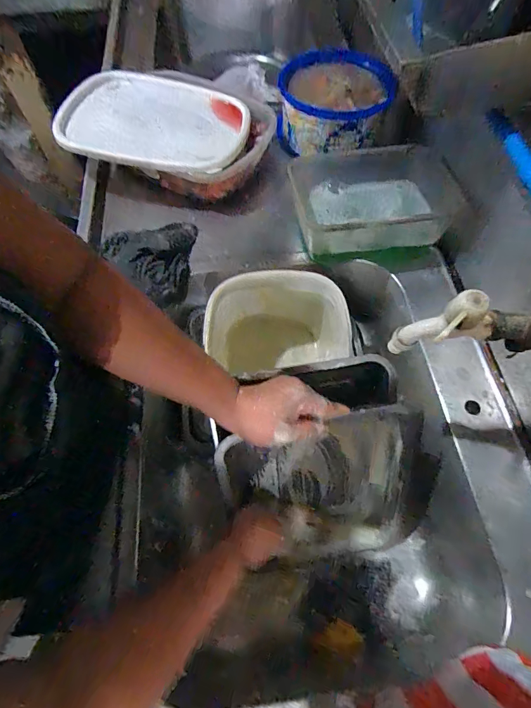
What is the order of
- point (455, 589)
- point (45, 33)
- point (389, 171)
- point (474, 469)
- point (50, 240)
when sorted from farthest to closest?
point (45, 33) → point (389, 171) → point (455, 589) → point (474, 469) → point (50, 240)

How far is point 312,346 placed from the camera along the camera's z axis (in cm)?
73.5

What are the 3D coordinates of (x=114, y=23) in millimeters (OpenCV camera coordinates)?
(-485, -1064, 1192)

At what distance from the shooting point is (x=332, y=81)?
0.766 meters

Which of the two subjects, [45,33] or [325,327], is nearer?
[325,327]

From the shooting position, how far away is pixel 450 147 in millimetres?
609

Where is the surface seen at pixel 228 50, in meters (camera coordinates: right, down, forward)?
(-0.110, -0.903, 1.102)

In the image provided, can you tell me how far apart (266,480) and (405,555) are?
270 mm

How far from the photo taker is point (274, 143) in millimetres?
767

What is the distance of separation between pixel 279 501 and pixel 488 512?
0.273 meters

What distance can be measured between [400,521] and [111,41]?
1.606 meters

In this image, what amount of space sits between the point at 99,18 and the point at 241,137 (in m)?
0.970

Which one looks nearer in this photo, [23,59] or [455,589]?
[455,589]

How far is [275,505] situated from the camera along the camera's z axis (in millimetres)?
544

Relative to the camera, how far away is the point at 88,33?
121.9 cm

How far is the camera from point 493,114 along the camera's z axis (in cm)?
54.5

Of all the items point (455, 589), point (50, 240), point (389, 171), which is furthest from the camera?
point (389, 171)

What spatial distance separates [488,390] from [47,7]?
66.04 inches

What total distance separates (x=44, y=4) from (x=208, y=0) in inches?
22.26

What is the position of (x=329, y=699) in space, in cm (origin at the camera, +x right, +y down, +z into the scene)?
(6.7, 36.4, 39.1)

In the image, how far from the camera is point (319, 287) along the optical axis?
0.615 meters

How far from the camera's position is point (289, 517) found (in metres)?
0.550

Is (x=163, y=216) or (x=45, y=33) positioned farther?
(x=45, y=33)
